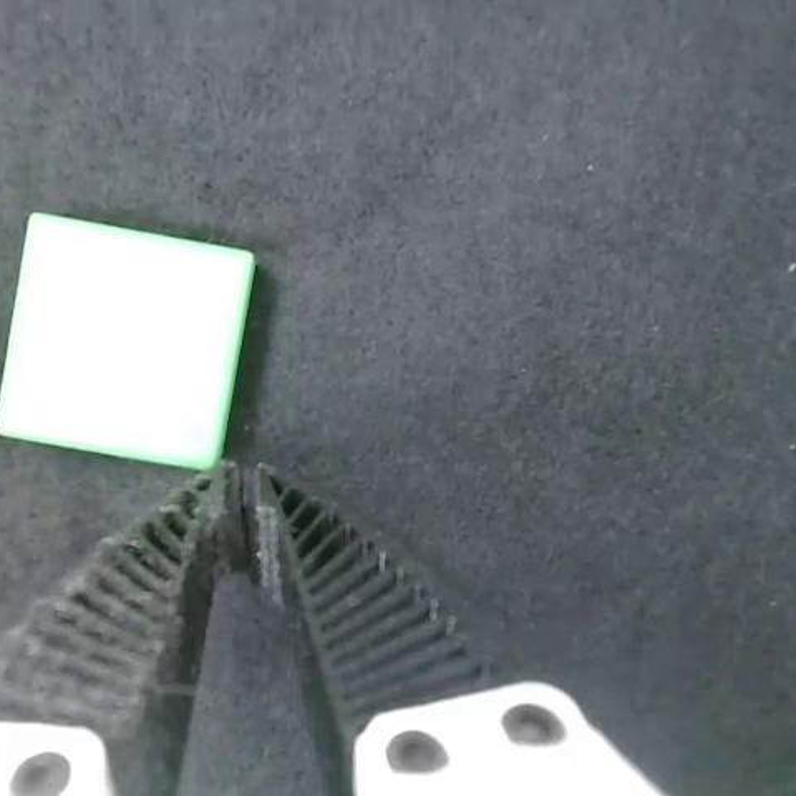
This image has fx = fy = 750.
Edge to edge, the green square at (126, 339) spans 3.6 cm.
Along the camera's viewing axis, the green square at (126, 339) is 12.0 cm out.
